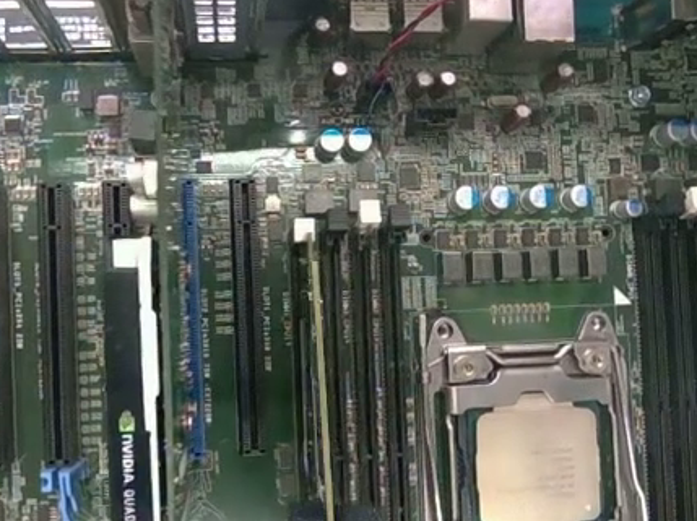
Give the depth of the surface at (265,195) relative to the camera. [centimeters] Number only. 21.8
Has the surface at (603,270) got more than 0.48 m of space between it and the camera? no
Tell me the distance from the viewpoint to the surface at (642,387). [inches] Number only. 9.4
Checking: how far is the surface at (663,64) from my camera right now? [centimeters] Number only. 24.9
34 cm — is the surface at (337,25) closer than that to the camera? yes
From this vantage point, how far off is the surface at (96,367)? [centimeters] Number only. 20.2
